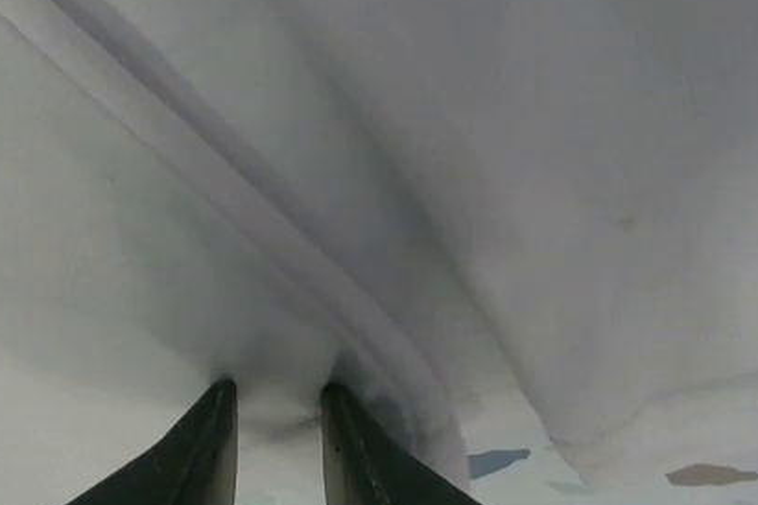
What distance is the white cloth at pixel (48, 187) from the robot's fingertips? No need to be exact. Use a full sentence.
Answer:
The white cloth at pixel (48, 187) lies roughly 6 centimetres from the fingertips.
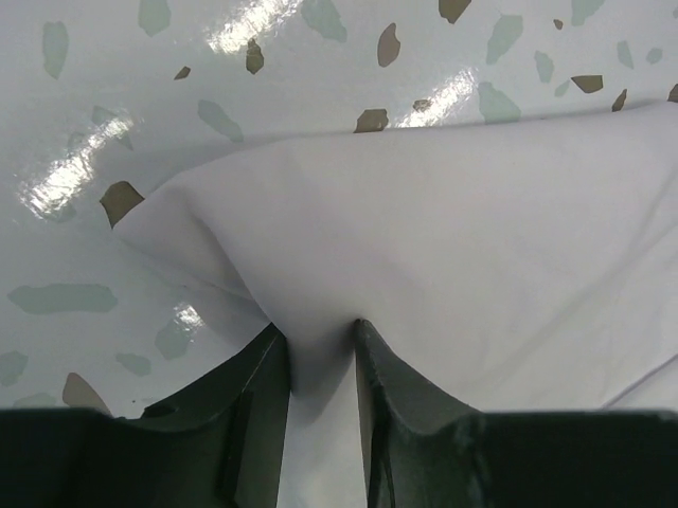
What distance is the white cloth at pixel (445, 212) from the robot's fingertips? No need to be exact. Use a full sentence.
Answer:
The white cloth at pixel (445, 212) lies roughly 7 centimetres from the fingertips.
